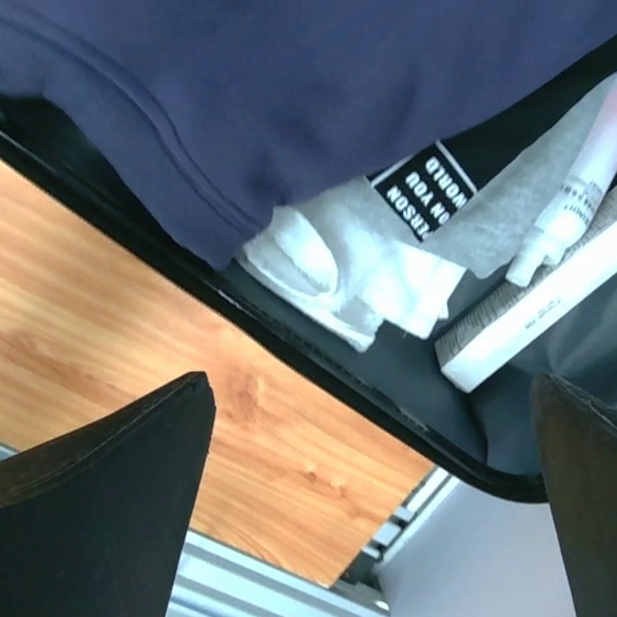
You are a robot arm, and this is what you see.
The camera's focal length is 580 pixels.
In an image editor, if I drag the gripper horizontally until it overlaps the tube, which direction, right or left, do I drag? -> right
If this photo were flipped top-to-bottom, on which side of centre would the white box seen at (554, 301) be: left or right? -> right
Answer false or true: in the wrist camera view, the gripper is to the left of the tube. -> true
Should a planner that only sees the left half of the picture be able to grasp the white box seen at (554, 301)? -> no
